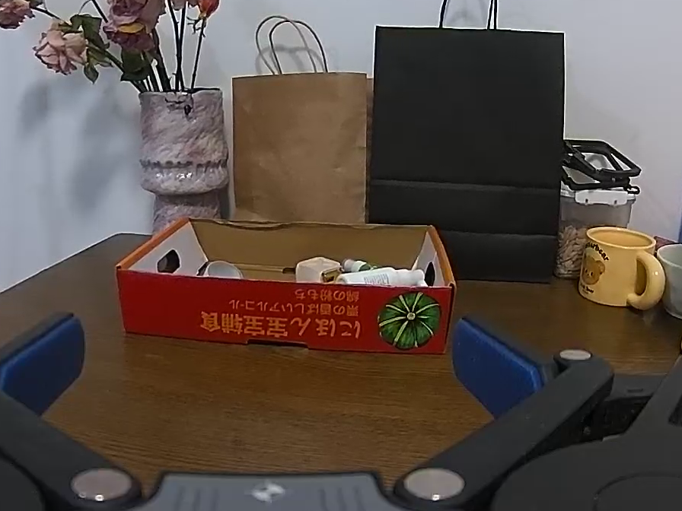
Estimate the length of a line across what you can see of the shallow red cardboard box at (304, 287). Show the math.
Actual size ~ 32.9 cm
Endpoints: (115, 282), (456, 291)
Size in pixels = sqrt((456 - 115)**2 + (291 - 282)**2) = 341 px
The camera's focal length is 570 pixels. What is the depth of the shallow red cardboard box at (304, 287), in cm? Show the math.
Distance = focal length * actual size / size in pixels = 570 * 32.9 / 341 = 55.0 cm
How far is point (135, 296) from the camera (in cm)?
54.7
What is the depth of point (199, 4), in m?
0.640
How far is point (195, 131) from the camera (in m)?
0.790
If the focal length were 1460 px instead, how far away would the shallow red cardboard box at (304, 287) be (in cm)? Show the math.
Distance = focal length * actual size / size in pixels = 1460 * 32.9 / 341 = 140.9 cm
